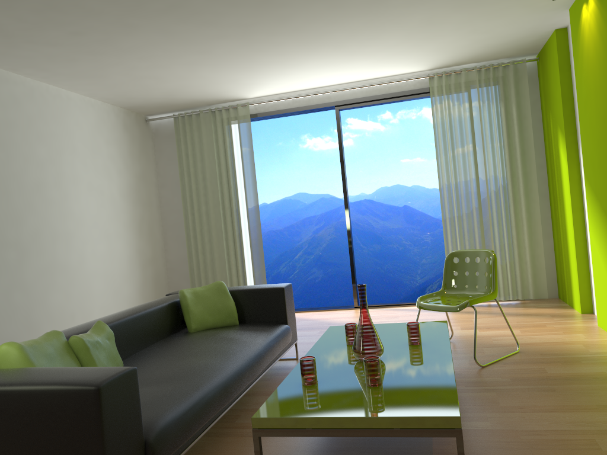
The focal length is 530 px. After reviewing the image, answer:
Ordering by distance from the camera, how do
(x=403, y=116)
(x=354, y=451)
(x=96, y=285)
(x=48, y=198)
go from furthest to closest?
(x=403, y=116) → (x=96, y=285) → (x=48, y=198) → (x=354, y=451)

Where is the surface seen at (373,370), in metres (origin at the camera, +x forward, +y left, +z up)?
(2.33, -0.31, -0.63)

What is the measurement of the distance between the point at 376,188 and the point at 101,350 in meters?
10.1

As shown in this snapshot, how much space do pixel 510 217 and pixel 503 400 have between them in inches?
126

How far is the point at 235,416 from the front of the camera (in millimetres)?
3097

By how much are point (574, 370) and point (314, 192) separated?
9409mm

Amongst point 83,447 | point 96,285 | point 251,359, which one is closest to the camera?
point 83,447

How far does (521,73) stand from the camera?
562 cm

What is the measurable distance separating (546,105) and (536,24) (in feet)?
3.53

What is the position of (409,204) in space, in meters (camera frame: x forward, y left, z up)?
(12.15, -2.46, 0.53)

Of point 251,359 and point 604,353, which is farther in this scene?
point 604,353

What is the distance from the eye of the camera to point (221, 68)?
16.5ft

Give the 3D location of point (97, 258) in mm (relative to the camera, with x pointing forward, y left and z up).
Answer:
(5462, 2140, -323)

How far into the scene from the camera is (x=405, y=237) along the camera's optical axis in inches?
480

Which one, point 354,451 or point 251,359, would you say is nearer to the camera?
point 354,451

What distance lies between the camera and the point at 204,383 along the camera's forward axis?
2618mm

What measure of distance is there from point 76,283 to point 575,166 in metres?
4.84

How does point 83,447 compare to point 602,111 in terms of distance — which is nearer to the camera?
point 83,447

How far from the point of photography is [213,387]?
8.55 ft

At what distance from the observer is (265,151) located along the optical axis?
1232 centimetres

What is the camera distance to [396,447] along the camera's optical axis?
2.49 metres

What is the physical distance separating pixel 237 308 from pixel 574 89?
3577 mm

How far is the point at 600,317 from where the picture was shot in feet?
14.1
